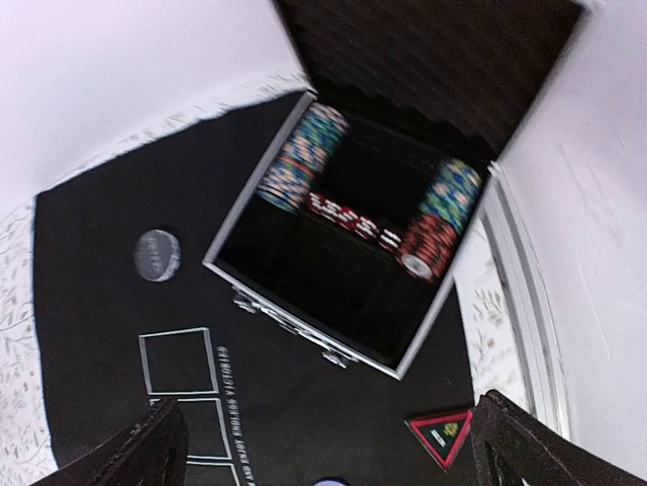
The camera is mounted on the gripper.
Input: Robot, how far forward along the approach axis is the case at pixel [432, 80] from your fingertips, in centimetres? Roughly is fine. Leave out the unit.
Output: 20
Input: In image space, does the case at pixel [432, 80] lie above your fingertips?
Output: yes
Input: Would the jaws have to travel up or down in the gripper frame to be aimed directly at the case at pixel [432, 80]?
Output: up
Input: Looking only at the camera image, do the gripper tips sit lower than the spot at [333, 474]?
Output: no
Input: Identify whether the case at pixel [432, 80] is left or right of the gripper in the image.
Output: right
